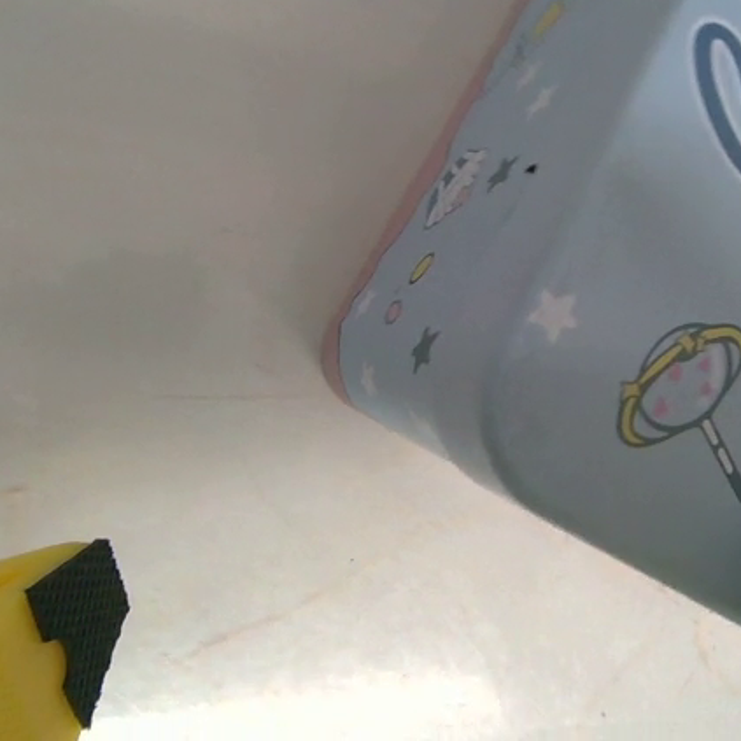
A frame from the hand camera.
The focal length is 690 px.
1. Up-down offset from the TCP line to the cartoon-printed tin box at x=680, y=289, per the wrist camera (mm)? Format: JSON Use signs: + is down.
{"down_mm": -37}
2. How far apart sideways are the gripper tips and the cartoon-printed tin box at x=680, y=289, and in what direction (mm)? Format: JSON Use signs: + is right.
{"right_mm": 27}
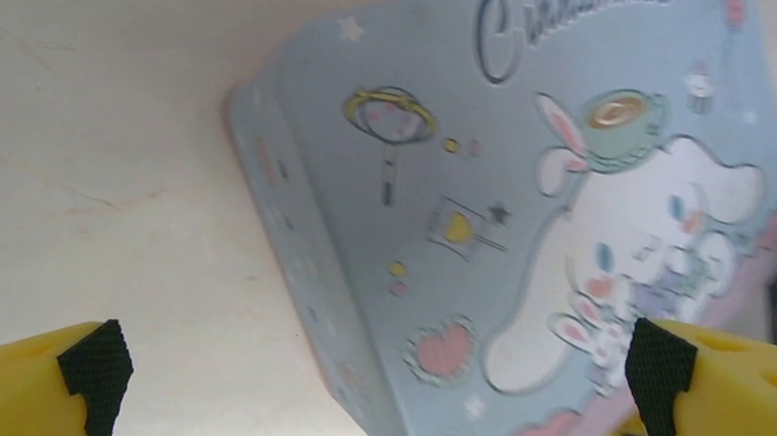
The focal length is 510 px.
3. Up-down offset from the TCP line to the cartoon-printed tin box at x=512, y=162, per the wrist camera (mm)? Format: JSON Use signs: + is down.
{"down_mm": -15}
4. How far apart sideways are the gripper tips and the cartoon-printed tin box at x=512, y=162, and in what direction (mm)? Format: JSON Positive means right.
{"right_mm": 34}
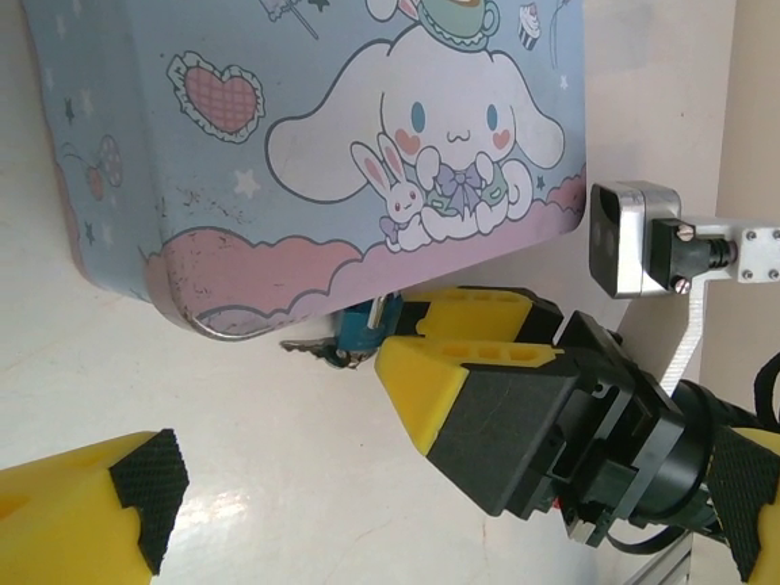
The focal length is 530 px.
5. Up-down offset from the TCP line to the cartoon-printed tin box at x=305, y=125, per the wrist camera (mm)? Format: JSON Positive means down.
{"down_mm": -46}
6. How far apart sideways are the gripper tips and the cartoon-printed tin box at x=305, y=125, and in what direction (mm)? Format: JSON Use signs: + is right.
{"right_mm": -31}
